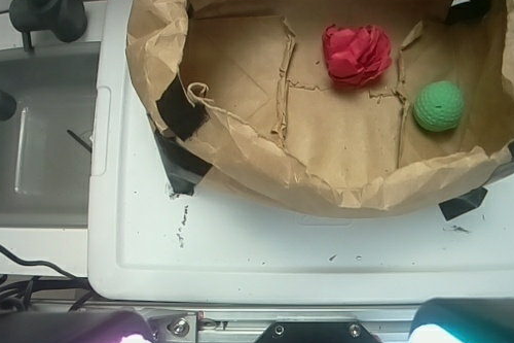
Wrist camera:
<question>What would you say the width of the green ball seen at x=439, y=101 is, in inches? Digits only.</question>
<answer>1.5</answer>
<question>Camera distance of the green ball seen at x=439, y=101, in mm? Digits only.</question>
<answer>257</answer>
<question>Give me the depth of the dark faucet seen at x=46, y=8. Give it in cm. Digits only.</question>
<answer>28.1</answer>
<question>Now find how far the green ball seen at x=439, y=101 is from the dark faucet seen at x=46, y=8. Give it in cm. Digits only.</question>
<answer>34.5</answer>
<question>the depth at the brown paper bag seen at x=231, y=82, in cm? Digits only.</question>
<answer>29.3</answer>
